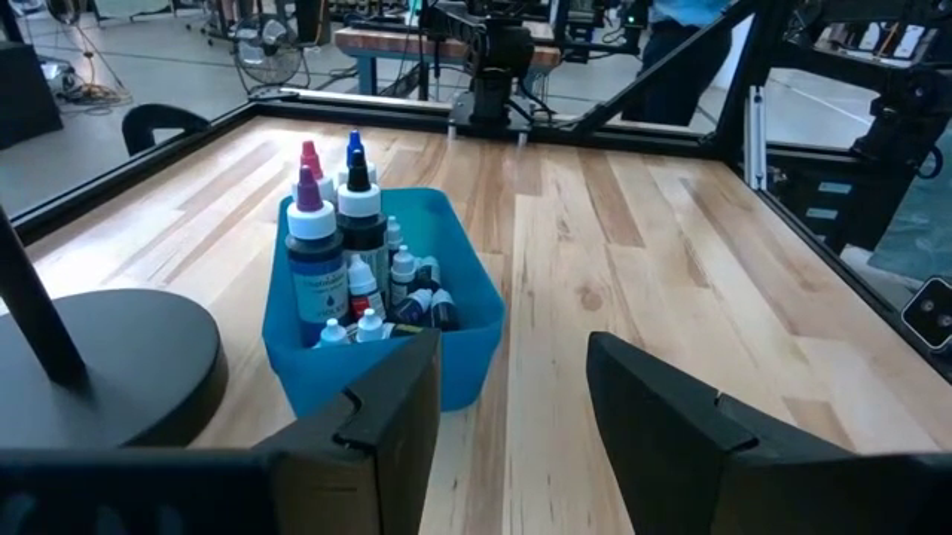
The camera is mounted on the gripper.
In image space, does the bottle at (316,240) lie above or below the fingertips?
Above

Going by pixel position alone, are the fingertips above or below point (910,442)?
Above

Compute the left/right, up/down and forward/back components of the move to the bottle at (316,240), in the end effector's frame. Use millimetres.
Left: 104 mm, then down: 21 mm, then forward: 167 mm

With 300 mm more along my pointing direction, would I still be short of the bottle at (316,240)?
No

